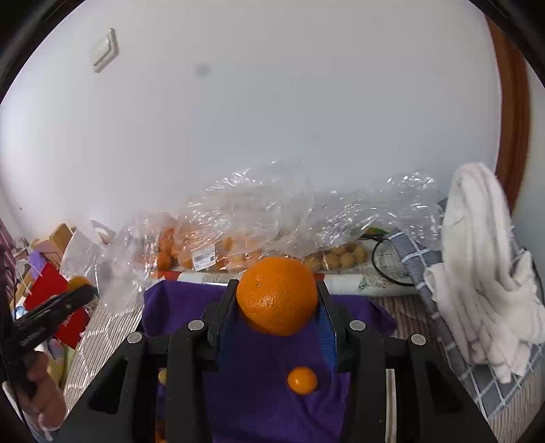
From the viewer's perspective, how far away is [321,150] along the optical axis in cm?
31.5

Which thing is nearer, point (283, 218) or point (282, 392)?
point (282, 392)

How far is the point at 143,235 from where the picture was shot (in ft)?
1.248

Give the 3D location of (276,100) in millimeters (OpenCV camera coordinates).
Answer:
(-1, -200, 274)

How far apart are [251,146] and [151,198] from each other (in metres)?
0.282

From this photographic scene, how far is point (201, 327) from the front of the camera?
74 mm

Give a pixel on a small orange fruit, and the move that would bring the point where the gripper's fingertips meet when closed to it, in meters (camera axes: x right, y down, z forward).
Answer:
(302, 380), offset (0.026, 0.117, 0.047)

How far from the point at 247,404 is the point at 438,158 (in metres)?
0.473

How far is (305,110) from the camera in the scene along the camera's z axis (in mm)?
279

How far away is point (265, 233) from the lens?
0.329 m

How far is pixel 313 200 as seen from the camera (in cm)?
28.2

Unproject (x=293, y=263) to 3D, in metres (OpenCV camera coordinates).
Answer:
(0.008, 0.016, 0.104)

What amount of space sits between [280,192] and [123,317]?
0.395m

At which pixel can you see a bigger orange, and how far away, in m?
[277,295], 0.091 m

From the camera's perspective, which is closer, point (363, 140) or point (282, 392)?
point (282, 392)

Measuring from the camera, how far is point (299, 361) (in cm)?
21.5

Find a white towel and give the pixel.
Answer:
[484, 259]

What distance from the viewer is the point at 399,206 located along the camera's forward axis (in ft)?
0.746

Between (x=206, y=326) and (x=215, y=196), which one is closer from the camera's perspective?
(x=206, y=326)

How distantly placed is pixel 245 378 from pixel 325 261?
0.200m

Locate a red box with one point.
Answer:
[50, 284]
